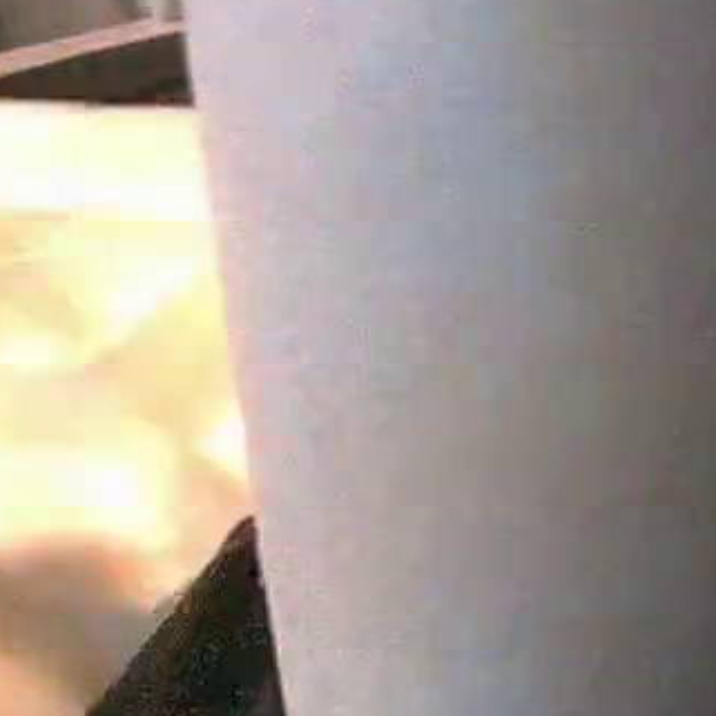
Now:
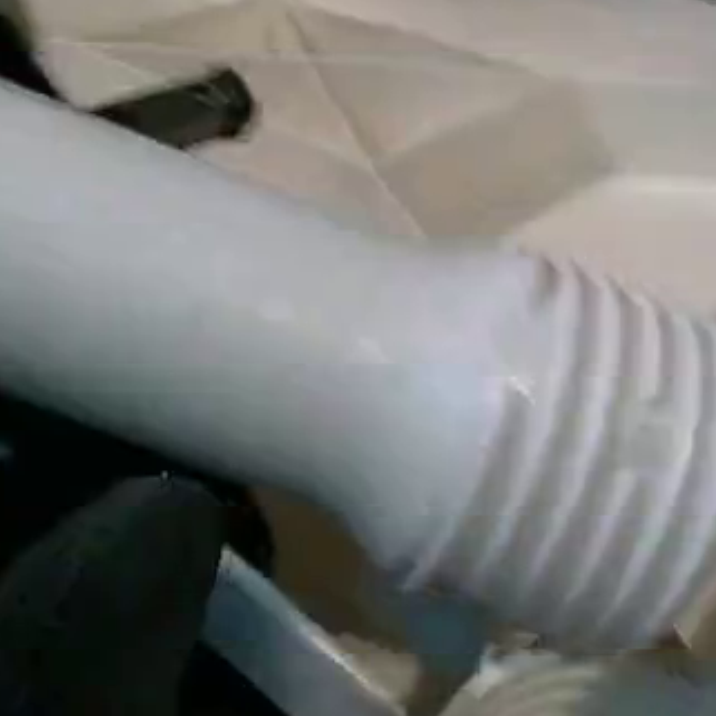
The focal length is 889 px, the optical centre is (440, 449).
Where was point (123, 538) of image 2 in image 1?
on the gripper
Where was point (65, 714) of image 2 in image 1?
on the gripper
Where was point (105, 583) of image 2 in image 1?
on the gripper
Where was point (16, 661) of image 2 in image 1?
on the gripper
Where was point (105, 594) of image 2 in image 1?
on the gripper
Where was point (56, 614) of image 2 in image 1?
on the gripper
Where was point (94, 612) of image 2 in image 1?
on the gripper
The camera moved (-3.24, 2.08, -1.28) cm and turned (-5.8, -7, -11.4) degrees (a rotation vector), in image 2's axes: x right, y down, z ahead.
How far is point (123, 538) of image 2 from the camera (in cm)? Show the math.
Match in image 1: it moves with the camera, so can't triangulate
Depth by eye: about 7.9 cm
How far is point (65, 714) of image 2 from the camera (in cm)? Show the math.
Match in image 1: it moves with the camera, so can't triangulate
Depth by eye: about 7.0 cm
